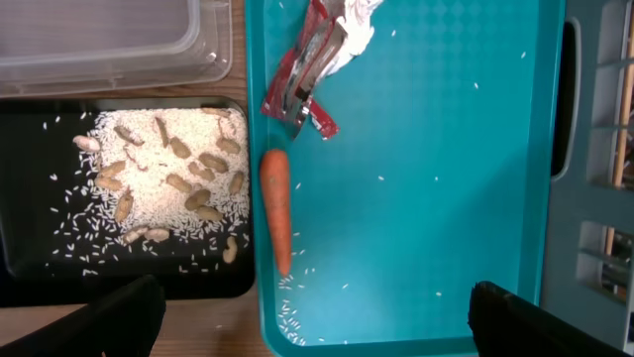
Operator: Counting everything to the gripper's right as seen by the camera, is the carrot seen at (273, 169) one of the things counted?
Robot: no
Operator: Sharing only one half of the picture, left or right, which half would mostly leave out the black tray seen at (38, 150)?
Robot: right
